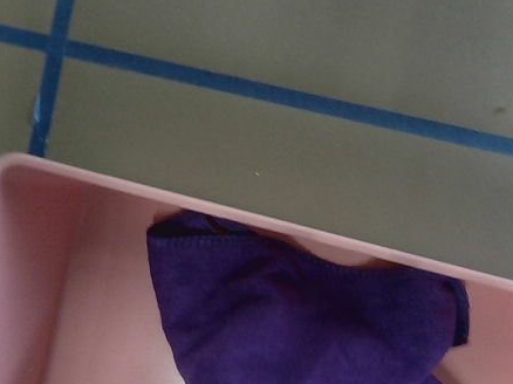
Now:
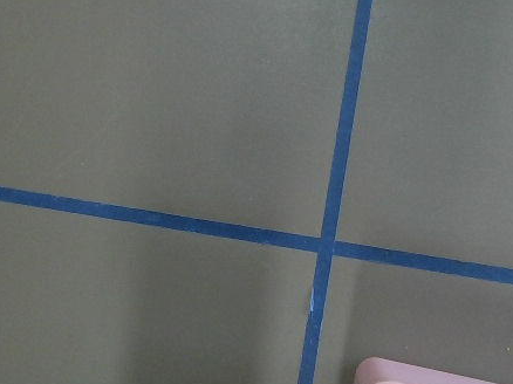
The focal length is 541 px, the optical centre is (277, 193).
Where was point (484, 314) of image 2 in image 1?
[233, 133]
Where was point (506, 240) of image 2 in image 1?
[264, 51]
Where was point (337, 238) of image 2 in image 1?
[70, 36]
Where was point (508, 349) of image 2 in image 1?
[257, 173]
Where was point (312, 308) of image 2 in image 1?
[37, 117]
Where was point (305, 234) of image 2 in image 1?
[32, 30]
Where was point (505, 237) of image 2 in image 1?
[263, 47]
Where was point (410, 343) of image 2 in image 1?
[148, 162]
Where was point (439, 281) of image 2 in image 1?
[186, 94]
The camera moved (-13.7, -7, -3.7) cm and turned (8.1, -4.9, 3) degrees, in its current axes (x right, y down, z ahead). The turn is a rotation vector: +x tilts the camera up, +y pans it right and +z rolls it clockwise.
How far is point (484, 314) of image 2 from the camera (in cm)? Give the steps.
In image 1: (233, 133)
Lens distortion: small
Corrected for the turn = (233, 133) rotated by (-8.1, 4.9, -3) degrees = (278, 211)
Shift in x = 278 - 484 = -206 px
Pixels from centre = 278 - 277 = 1 px
Depth = (focal length · move right - pixels from centre · move ahead) / shift = (541 · (-13.7) - 1 · (-3.7)) / (-206) = (-7411.7 - (-3.7)) / (-206) = -7408 / (-206) = 36.0 cm
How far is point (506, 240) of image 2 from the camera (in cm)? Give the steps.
In image 1: (264, 51)
Lens distortion: small
Corrected for the turn = (264, 51) rotated by (-8.1, 4.9, -3) degrees = (305, 130)
Shift in x = 305 - 506 = -201 px
Pixels from centre = 305 - 277 = 28 px
Depth = (focal length · move right - pixels from centre · move ahead) / shift = (541 · (-13.7) - 28 · (-3.7)) / (-201) = (-7411.7 - (-103.6)) / (-201) = -7308.1 / (-201) = 36.4 cm
